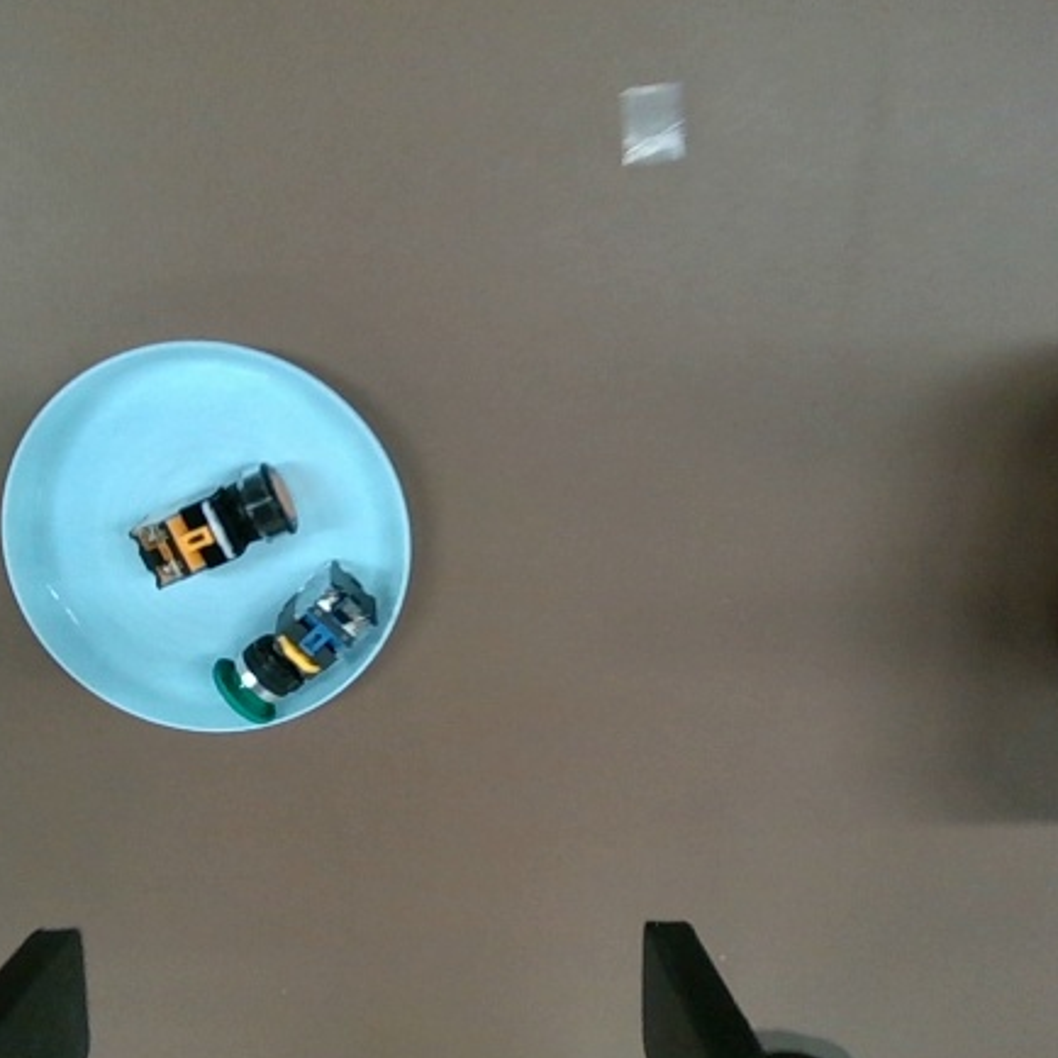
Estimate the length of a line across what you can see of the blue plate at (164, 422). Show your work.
True span ≈ 18.4 cm
Edges: (61, 391), (351, 681)
Apparent span = sqrt((351 - 61)^2 + (681 - 391)^2) = 410 px
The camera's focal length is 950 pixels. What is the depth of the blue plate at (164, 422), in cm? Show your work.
Distance from the camera = focal length * true span / apparent span = 950 * 18.4 / 410 = 42.6 cm
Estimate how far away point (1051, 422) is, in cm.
44.3
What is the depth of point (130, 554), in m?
0.45
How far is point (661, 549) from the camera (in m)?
0.46
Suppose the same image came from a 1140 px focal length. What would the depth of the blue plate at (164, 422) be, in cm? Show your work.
Distance from the camera = focal length * true span / apparent span = 1140 * 18.4 / 410 = 51.2 cm
